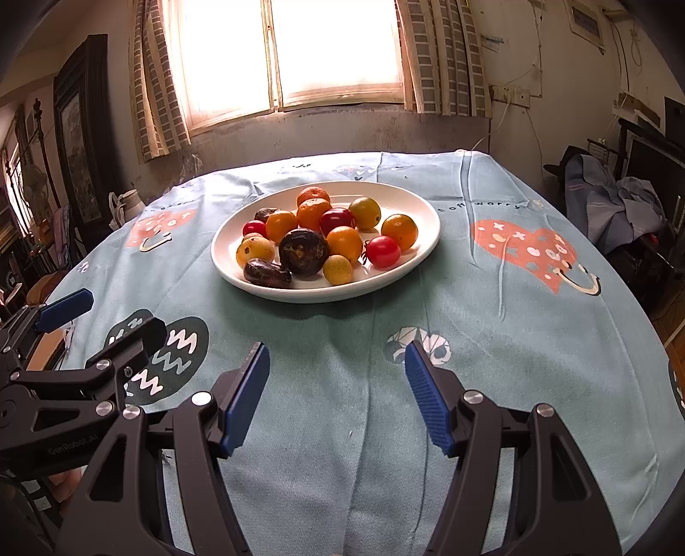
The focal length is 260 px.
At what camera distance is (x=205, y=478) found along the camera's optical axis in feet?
0.140

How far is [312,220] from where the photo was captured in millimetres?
295

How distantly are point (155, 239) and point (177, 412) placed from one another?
1.337 ft

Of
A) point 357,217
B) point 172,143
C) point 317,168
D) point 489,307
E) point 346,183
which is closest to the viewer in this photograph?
point 489,307

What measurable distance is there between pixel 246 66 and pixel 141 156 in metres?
0.657

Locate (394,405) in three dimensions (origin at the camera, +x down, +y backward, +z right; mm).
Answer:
(77, -145, 34)

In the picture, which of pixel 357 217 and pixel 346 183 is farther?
pixel 346 183

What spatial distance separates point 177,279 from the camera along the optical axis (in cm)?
27.9

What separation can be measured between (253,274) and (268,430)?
0.404 feet

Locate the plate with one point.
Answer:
(411, 252)

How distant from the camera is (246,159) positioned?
1096 mm

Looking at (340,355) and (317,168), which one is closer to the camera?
(340,355)

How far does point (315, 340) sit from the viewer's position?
0.194 m

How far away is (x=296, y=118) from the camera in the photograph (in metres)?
0.969

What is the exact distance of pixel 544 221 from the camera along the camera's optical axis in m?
0.286

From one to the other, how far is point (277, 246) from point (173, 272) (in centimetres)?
14.5

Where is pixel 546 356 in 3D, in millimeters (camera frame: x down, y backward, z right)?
(55, -140, 150)

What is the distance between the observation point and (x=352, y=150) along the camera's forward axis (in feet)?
3.415
